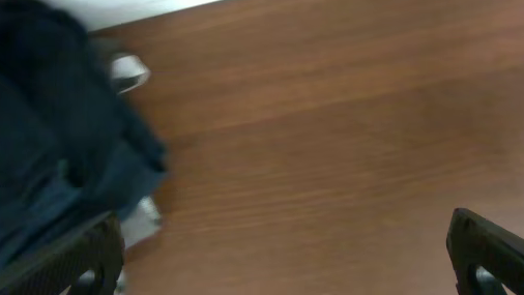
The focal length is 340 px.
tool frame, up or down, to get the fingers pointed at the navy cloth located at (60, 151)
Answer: Down.
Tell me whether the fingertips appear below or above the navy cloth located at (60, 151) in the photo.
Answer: Below.
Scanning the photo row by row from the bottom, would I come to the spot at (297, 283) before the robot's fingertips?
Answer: Yes.
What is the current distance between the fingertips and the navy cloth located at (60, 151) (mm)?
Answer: About 301 millimetres.
